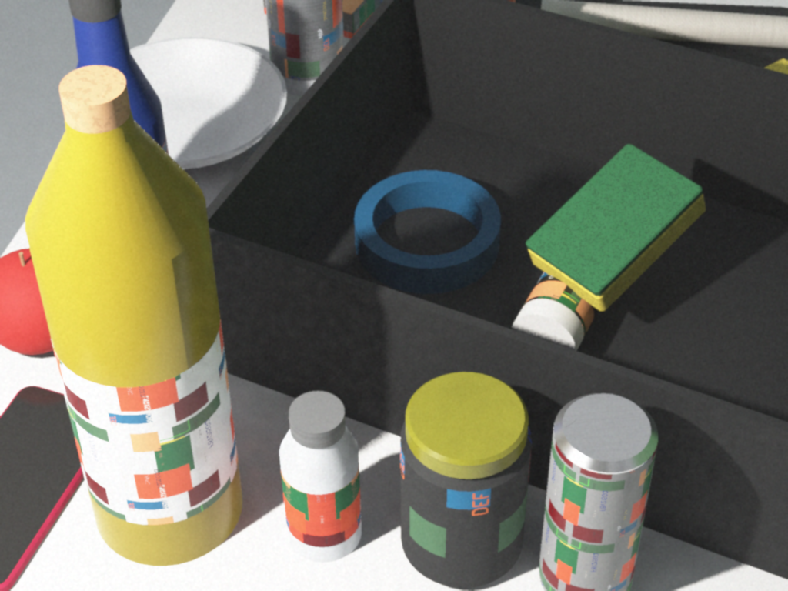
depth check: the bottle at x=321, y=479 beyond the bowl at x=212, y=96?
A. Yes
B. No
B
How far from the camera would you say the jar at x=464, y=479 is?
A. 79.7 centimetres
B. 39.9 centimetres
A
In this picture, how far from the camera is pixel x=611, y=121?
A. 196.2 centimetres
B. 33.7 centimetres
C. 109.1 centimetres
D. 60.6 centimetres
C
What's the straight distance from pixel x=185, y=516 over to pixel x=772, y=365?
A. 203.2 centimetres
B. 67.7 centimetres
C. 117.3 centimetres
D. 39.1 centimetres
D
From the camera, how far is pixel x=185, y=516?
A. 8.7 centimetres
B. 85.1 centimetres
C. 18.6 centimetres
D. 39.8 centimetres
B
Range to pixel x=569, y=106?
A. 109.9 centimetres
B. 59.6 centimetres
A
